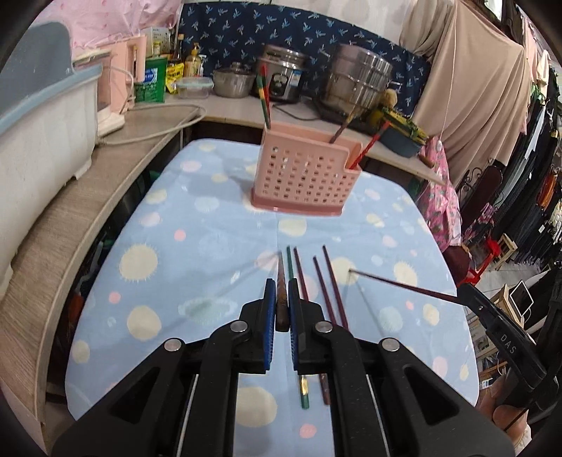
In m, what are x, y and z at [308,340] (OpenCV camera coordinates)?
(0.010, 0.040, 0.070)

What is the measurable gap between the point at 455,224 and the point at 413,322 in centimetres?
100.3

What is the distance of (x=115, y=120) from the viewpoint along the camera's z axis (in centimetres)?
36.0

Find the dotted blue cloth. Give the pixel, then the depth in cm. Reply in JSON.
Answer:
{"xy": [197, 225], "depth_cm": 33.0}

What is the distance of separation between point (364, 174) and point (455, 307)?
0.451m

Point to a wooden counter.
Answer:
[53, 225]

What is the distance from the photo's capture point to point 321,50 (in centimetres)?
84.4

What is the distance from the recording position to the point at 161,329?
0.685 feet

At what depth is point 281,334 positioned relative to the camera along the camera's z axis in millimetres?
246

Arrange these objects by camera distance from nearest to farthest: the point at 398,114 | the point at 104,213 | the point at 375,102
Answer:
the point at 104,213 < the point at 375,102 < the point at 398,114

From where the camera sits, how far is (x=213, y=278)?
0.276m

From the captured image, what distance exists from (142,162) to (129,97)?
0.380 metres

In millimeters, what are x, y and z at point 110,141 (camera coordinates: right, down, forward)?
(-379, -191, 337)

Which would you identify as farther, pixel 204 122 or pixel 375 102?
pixel 375 102

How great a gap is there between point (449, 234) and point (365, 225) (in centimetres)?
85.3

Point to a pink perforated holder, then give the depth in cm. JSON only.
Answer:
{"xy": [306, 176], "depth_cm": 35.1}

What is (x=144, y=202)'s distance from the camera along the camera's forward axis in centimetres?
33.4

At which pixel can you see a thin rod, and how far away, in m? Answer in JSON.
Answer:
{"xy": [417, 289], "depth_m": 0.338}

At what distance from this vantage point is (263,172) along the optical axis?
1.137ft

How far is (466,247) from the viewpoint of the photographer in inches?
40.79

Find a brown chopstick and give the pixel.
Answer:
(281, 278)

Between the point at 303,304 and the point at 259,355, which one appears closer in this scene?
the point at 259,355
